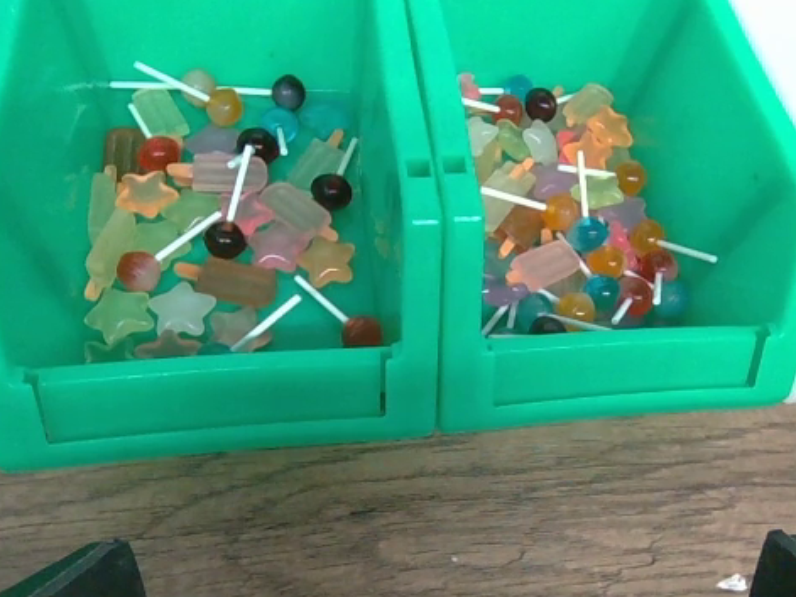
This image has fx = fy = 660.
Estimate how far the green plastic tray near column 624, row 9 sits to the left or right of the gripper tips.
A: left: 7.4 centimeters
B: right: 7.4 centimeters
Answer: B
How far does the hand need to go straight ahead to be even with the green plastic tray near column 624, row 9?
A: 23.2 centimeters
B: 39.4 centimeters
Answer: A
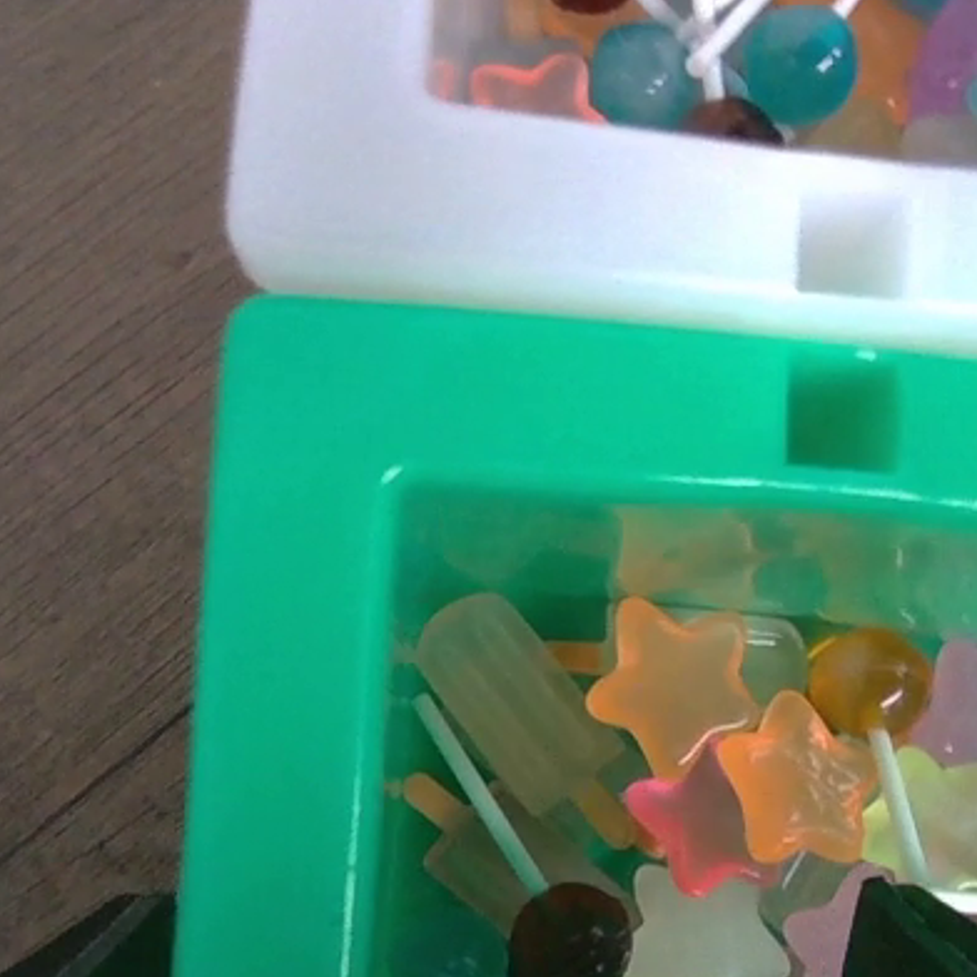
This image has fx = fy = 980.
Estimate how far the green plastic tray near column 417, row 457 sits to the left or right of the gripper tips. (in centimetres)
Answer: left: 0.6 centimeters
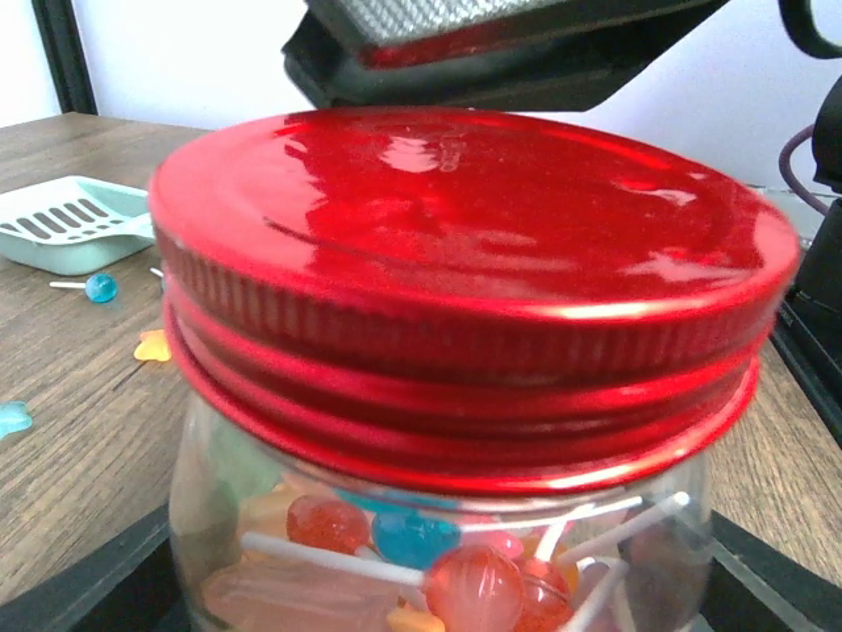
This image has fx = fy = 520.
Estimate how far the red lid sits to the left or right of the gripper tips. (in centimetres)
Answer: right: 0.1 centimeters
